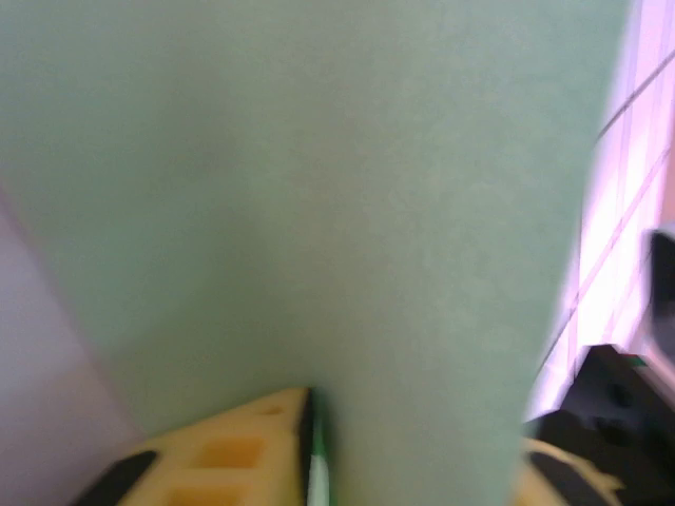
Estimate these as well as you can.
1. Can you tell how far pixel (x=215, y=433) is from the camera? In centimetres, please. No need to be exact.
7 cm.
2. distance camera pixel (x=240, y=245)
In centimetres, please. No need to be exact.
8 cm.
3. Compute the depth of pixel (x=134, y=239) in camera coordinates. In centimetres, please. No need to be exact.
6 cm.
